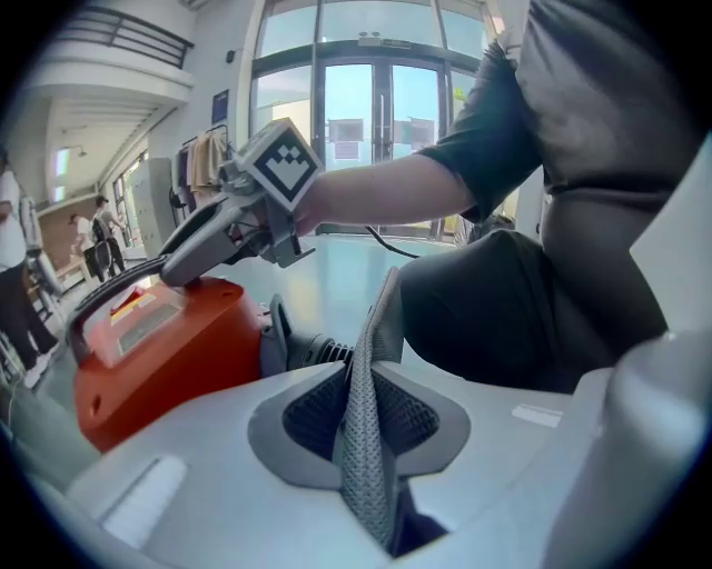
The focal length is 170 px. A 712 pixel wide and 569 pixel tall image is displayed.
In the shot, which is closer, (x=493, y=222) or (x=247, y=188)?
(x=247, y=188)

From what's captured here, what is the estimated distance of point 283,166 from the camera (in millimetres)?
125

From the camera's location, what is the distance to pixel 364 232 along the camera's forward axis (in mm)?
2107

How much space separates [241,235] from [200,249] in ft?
0.13

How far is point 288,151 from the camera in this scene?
12.2 cm

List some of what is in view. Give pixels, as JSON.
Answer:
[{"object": "fabric", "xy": [378, 333]}, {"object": "inlet", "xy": [317, 350]}]

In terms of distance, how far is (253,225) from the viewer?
140 mm

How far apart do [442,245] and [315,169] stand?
6.875 feet

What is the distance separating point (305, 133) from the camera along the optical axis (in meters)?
1.58

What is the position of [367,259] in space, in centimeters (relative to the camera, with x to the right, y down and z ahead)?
(10.6, -18.8, 143.0)

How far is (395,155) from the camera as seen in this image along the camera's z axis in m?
1.64

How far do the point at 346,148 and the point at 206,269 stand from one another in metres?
2.17

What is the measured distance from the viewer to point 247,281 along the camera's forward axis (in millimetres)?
1061

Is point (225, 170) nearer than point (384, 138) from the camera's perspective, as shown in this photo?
Yes

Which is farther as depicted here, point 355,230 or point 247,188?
point 355,230

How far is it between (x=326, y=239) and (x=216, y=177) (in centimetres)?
140.6

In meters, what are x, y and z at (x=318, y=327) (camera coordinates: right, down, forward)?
(-0.166, 0.210, 0.735)

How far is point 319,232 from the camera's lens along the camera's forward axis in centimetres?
211.9
